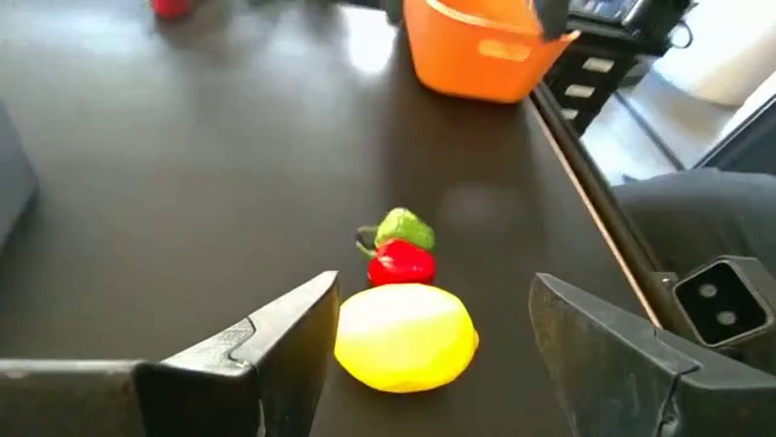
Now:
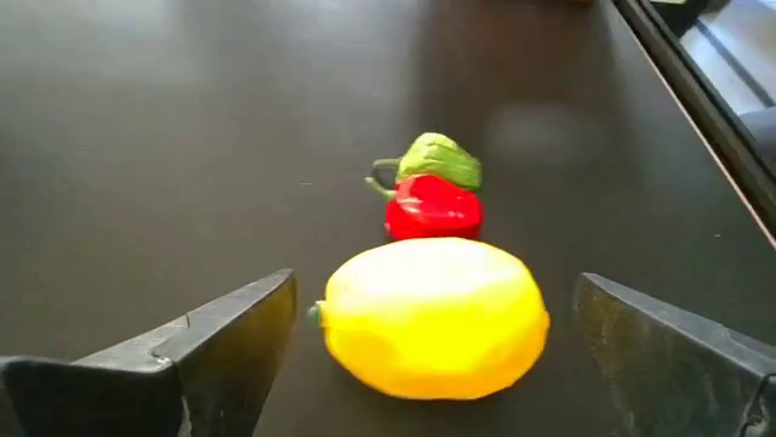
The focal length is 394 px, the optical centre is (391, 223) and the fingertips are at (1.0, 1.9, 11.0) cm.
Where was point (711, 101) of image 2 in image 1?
[598, 182]
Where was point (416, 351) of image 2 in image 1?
[393, 355]
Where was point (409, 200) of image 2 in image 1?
[385, 258]
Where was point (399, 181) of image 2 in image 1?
[378, 244]
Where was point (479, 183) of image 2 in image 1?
[433, 246]
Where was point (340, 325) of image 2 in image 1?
[342, 341]
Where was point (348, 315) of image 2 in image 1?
[350, 333]
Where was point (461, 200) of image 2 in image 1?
[421, 258]
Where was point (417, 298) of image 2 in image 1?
[395, 323]
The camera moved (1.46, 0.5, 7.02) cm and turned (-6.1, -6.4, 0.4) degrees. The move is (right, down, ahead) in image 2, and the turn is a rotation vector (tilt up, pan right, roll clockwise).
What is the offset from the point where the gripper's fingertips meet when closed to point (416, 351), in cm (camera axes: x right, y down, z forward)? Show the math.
Match in image 1: (393, 355)
Lens distortion: small
With the camera's turn undone = (393, 355) rotated by (6.1, 6.4, -0.4) degrees = (437, 310)
Disparity in y = 310 - 351 = -41 px
Pixels from centre = 310 - 223 = 87 px
Depth = (focal length · move down - pixels from centre · move ahead) / disparity = (394 · 0.5 - 87 · 7.02) / (-41) = (197 - 610.74) / (-41) = -413.74 / (-41) = 10.1 cm
Right of the camera = (x - centre x) · depth / focal length = (416 - 391) · 10.1 / 394 = 0.6 cm
Down from the camera = (y - centre y) · depth / focal length = (351 - 223) · 10.1 / 394 = 3.3 cm
From the fingertips = (right, down, depth) - fingertips = (0.6, 3.3, 10.1) - (1.0, 1.9, 11.0) = (-0.4, 1.4, -0.9) cm
Between the fingers? maybe
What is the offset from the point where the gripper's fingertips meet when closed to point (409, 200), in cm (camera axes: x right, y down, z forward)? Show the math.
Match in image 1: (385, 258)
Lens distortion: small, but there's too little parallax to triangulate reliably
Depth by eye ≈ 15.4 cm
Right of the camera = (x - centre x) · depth / focal length = (409 - 391) · 15.4 / 394 = 0.7 cm
Down from the camera = (y - centre y) · depth / focal length = (200 - 223) · 15.4 / 394 = -0.9 cm
From the fingertips = (right, down, depth) - fingertips = (0.7, -0.9, 15.4) - (1.0, 1.9, 11.0) = (-0.3, -2.8, 4.4) cm
Between the fingers? no
